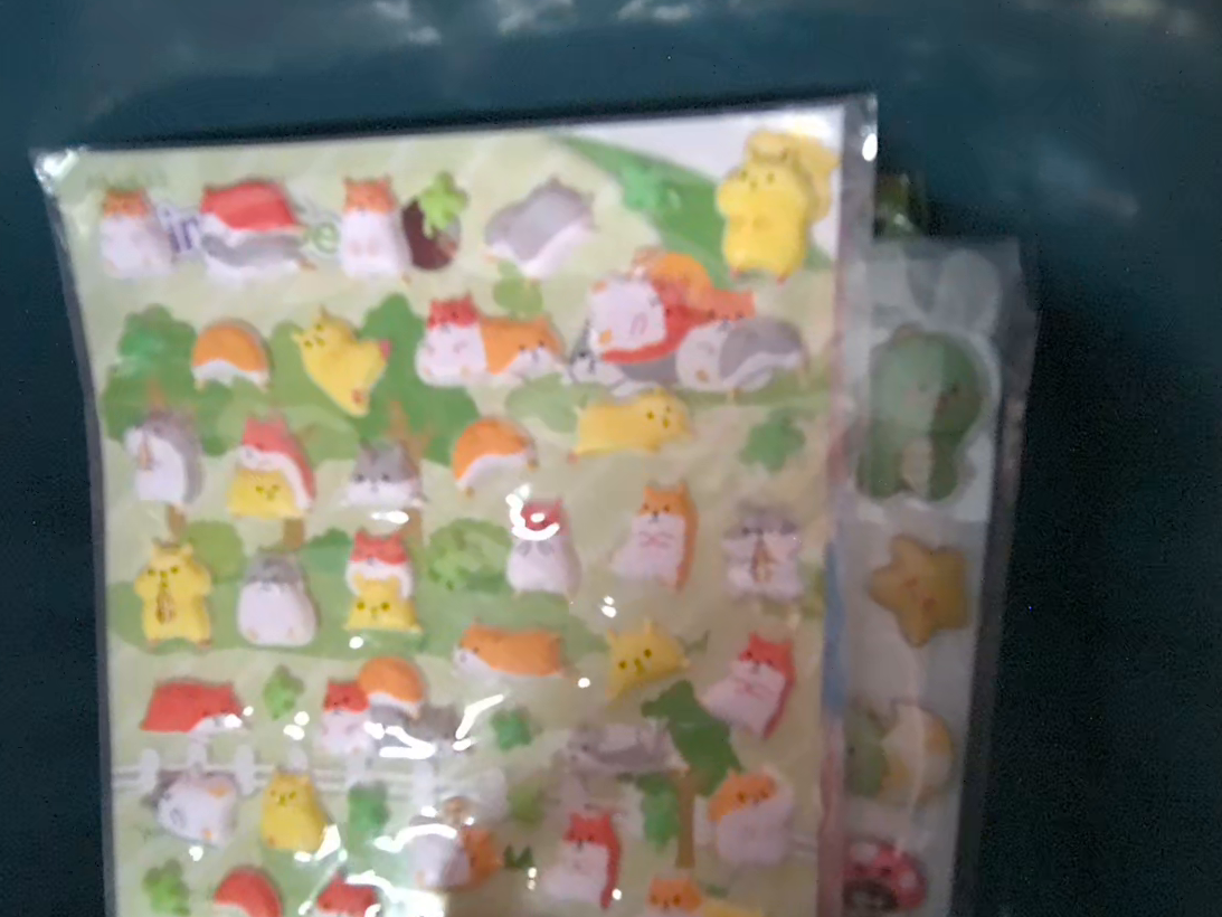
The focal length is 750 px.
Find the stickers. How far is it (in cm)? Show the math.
Position in the image: (464, 517)
Endpoints: (106, 697), (821, 654)
Apparent size = √((821 - 106)² + (697 - 654)²) = 716 px
True size ≈ 10.3 cm
Depth = focal length × true size / apparent size = 750 × 10.3 / 716 = 10.8 cm
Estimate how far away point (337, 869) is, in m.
0.106
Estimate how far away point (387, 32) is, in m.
0.088
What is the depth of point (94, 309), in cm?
10.5
